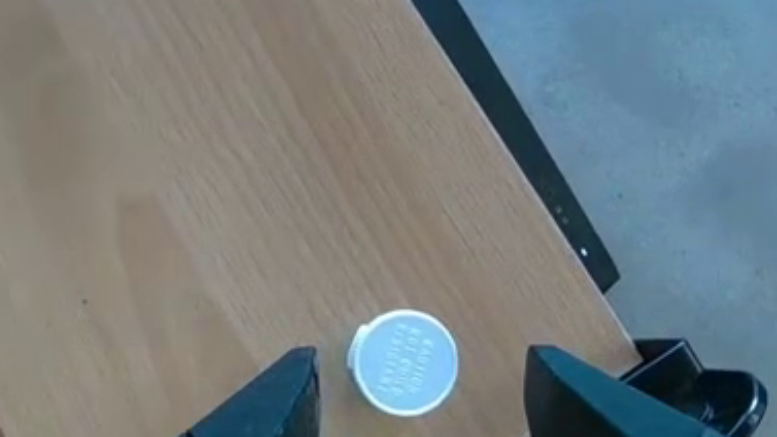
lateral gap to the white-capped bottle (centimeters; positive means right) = -0.2
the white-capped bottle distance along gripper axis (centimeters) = 5.0
